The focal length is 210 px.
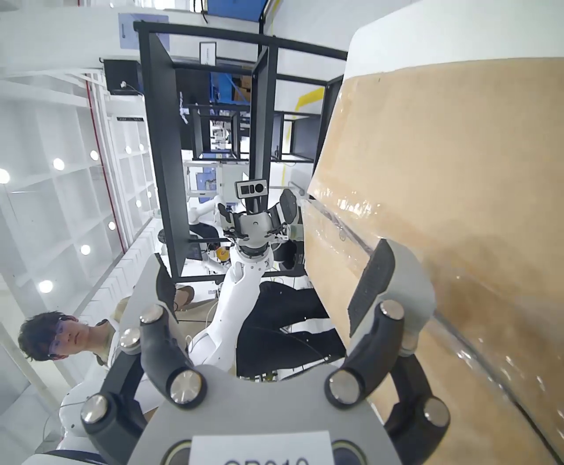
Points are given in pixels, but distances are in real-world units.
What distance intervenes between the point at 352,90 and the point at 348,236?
139 mm

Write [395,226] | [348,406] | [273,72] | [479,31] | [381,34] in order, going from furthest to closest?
1. [273,72]
2. [381,34]
3. [479,31]
4. [395,226]
5. [348,406]

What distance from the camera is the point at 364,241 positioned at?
0.180m

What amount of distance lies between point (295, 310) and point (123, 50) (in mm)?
3684

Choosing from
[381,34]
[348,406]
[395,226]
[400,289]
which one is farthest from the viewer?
[381,34]

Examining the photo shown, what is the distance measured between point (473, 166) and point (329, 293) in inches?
7.36

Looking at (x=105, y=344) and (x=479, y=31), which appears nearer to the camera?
(x=479, y=31)

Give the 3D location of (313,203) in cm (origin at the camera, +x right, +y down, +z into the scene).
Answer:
(4.6, -3.1, 26.8)

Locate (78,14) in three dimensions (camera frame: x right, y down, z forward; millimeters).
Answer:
(-2376, -2604, 2189)

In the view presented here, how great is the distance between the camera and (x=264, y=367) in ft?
2.801

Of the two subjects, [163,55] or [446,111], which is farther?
[163,55]

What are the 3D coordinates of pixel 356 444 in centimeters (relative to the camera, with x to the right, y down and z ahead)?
(1.8, 4.9, 4.6)

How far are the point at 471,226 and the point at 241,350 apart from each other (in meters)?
0.916

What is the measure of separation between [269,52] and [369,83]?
0.528m

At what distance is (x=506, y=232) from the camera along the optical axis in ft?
0.280

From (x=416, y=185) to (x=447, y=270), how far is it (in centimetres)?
5.3

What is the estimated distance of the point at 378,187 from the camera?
0.533ft

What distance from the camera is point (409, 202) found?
0.444 feet

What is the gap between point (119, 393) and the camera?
63mm

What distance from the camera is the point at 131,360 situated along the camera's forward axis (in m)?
0.071

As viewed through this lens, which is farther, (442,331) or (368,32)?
(368,32)

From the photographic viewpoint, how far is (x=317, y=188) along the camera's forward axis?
0.262 meters

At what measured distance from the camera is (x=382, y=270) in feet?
0.281
